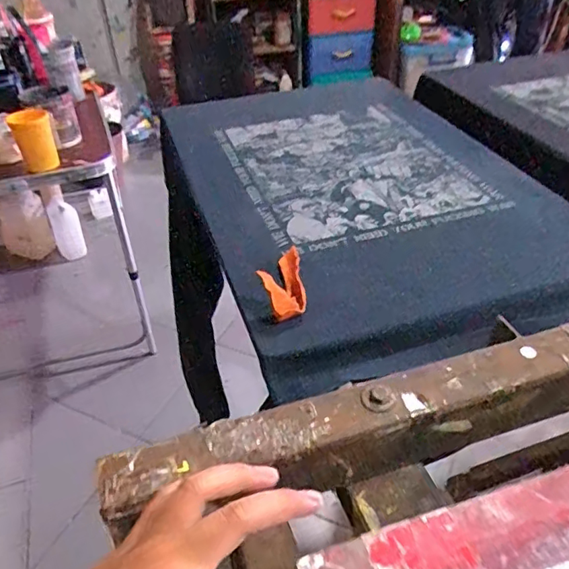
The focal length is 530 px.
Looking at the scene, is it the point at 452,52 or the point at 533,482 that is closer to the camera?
the point at 533,482

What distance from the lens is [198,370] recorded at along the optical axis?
1061 millimetres

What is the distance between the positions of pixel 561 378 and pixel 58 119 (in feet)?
4.09

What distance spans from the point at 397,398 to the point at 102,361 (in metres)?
1.43

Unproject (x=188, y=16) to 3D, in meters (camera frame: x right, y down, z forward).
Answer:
(-0.469, -1.310, 2.608)

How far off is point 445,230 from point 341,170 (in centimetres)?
17.5

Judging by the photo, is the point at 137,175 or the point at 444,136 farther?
the point at 137,175

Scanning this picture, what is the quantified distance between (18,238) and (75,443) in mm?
928

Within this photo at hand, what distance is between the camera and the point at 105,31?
252.4cm

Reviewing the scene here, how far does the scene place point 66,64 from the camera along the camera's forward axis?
1429 millimetres

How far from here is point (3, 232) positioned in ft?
6.74

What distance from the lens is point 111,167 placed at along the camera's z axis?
129.0 centimetres

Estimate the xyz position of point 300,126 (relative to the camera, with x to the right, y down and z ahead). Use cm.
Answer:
(2.4, -23.3, 78.7)

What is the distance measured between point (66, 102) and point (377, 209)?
937 millimetres

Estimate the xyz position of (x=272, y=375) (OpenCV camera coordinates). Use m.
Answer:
(-0.010, 0.077, 0.450)

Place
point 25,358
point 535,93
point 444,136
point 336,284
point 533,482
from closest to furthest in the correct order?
point 533,482 → point 336,284 → point 444,136 → point 535,93 → point 25,358

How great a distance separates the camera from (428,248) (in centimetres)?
54.0

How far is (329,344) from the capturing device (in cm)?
45.4

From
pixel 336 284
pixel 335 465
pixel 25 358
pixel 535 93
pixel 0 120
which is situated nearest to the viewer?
pixel 335 465

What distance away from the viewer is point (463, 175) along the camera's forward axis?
65.1 cm

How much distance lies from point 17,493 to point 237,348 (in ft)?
2.66

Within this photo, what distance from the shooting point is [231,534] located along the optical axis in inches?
8.92

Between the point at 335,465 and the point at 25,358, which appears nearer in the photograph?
the point at 335,465
